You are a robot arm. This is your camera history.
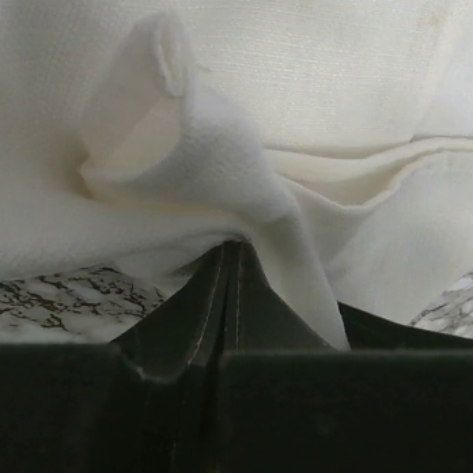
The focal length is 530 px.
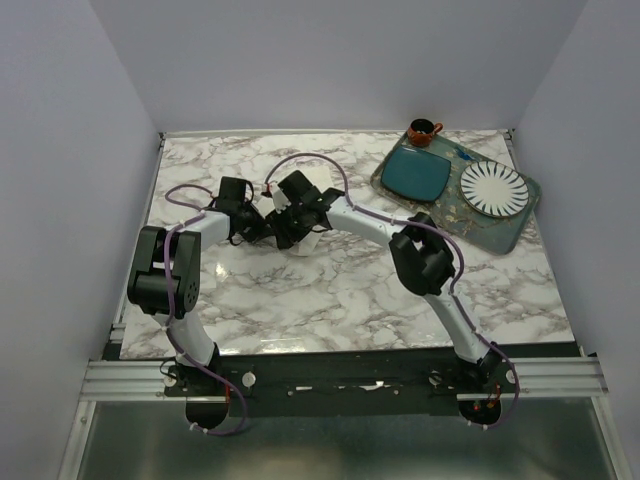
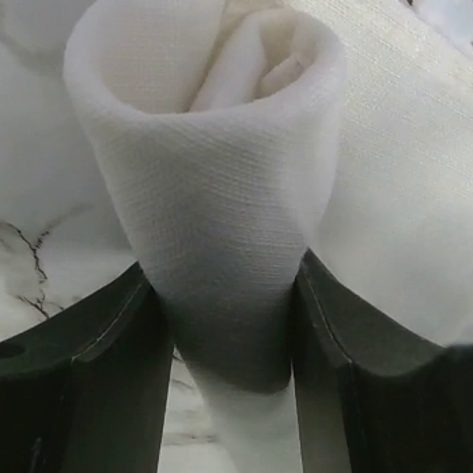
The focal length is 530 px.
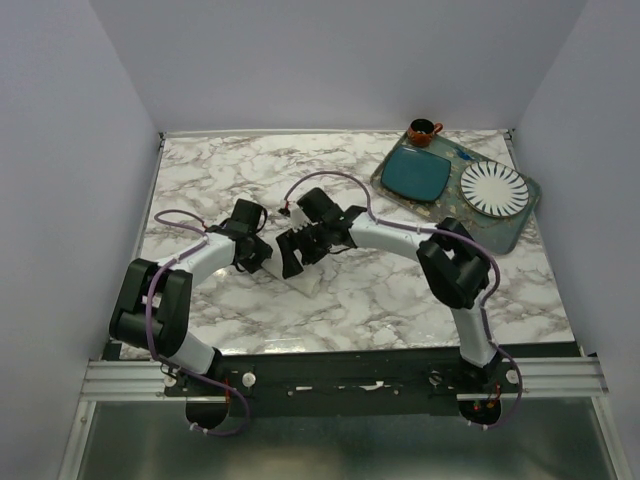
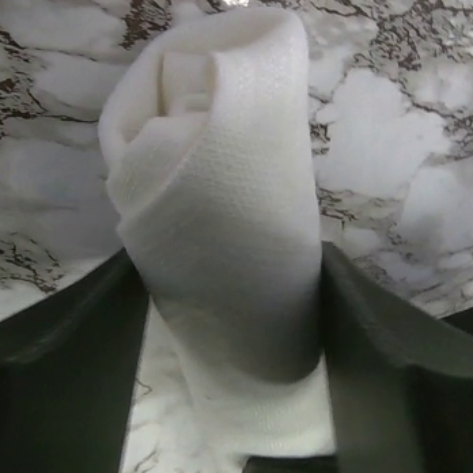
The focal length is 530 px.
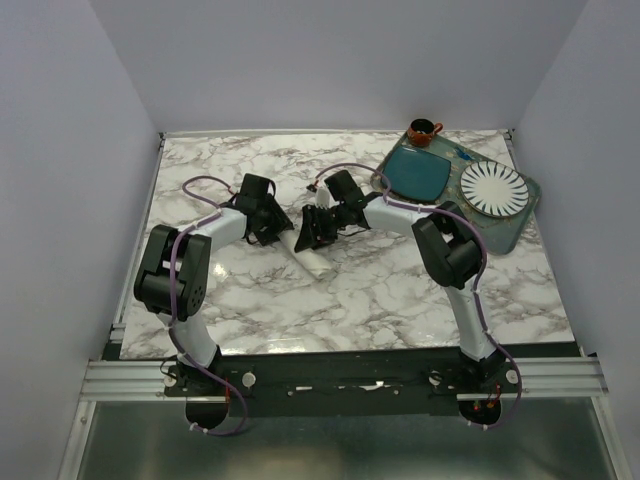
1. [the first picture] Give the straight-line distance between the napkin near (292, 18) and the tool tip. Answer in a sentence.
That's about 6.6 cm.
